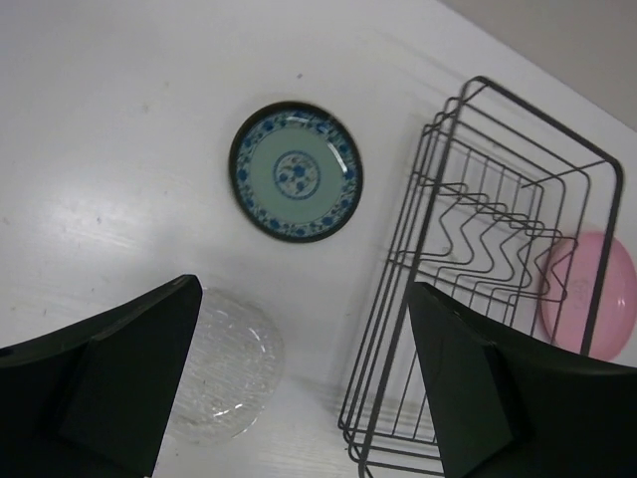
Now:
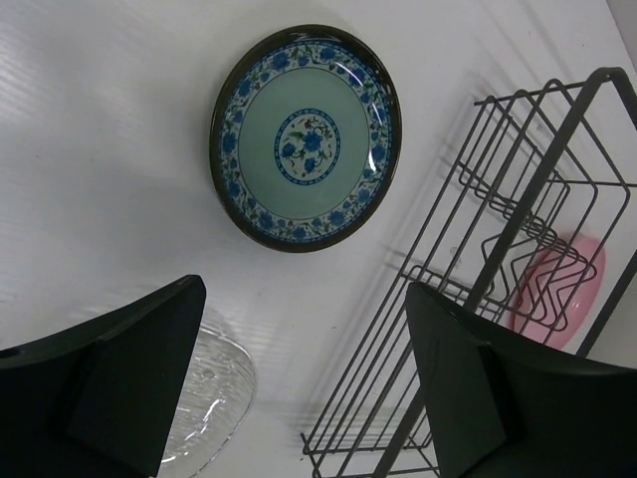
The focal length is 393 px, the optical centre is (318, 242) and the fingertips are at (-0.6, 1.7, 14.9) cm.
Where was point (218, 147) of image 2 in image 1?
[235, 177]
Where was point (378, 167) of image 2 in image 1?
[351, 183]
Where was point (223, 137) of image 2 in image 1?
[238, 171]
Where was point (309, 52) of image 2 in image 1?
[285, 117]
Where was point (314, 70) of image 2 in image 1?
[291, 128]
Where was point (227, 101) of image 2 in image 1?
[237, 150]
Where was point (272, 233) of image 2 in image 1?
[279, 231]
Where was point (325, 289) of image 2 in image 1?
[332, 279]
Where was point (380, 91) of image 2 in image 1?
[339, 133]
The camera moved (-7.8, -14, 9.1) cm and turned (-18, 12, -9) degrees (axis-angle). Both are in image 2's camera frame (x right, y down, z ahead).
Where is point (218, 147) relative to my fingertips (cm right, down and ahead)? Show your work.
Match in image 1: (235, 177)
Lens distortion: small
Without the rotation = (235, 177) rotated by (18, -12, 9) degrees = (152, 5)
Shift in y = 5 - 147 = -142 px
Pixels from centre = 5 - 242 = -237 px
Depth = (focal length * move down - pixels from centre * move ahead) / shift = (393 * (-14) - (-237) * 9.1) / (-142) = (-5502 - (-2156.7)) / (-142) = -3345.3 / (-142) = 23.6 cm
Right of the camera = (x - centre x) * depth / focal length = (218 - 318) * 23.6 / 393 = -6.0 cm
Down from the camera = (y - centre y) * depth / focal length = (147 - 242) * 23.6 / 393 = -5.7 cm
Offset = (right, down, depth) - fingertips = (-6.0, -5.7, 23.6) - (-0.6, 1.7, 14.9) = (-5.4, -7.4, 8.7) cm
Between the fingers? no
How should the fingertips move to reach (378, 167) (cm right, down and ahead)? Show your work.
Match in image 1: (351, 183)
Lens distortion: small
Without the rotation = (351, 183) rotated by (18, -12, 9) degrees = (287, 46)
Shift in y = 46 - 167 = -121 px
Pixels from centre = 46 - 242 = -196 px
Depth = (focal length * move down - pixels from centre * move ahead) / shift = (393 * (-14) - (-196) * 9.1) / (-121) = (-5502 - (-1783.6)) / (-121) = -3718.4 / (-121) = 30.7 cm
Right of the camera = (x - centre x) * depth / focal length = (378 - 318) * 30.7 / 393 = 4.7 cm
Down from the camera = (y - centre y) * depth / focal length = (167 - 242) * 30.7 / 393 = -5.9 cm
Offset = (right, down, depth) - fingertips = (4.7, -5.9, 30.7) - (-0.6, 1.7, 14.9) = (5.3, -7.6, 15.8) cm
Between the fingers? no
